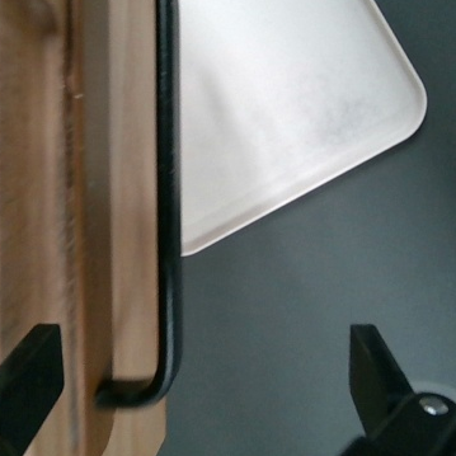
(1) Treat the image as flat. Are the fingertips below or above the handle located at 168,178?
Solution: In the image, the fingertips are below the handle located at 168,178.
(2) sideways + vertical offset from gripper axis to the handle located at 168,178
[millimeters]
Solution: Shift 12 mm left and 46 mm up.
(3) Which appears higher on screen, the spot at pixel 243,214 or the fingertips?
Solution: In the photo, the spot at pixel 243,214 appears higher than the fingertips.
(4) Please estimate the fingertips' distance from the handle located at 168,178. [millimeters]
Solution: I'd put it at 53 mm.
